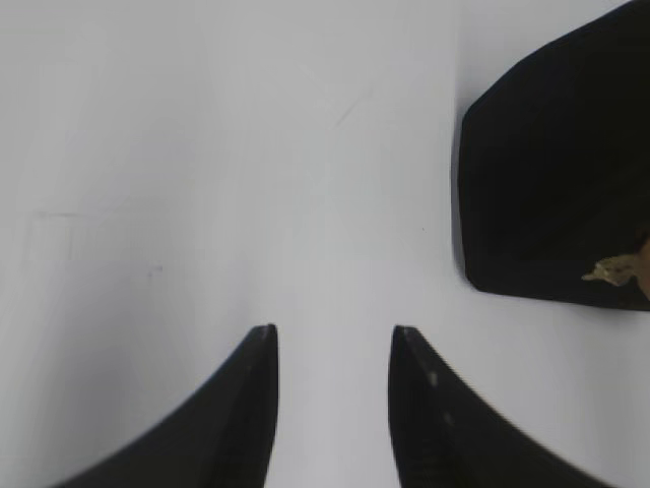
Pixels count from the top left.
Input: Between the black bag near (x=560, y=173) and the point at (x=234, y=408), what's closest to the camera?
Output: the point at (x=234, y=408)
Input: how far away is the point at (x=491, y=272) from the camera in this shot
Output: 31.4 centimetres
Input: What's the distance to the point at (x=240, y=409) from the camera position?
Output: 8.1 centimetres
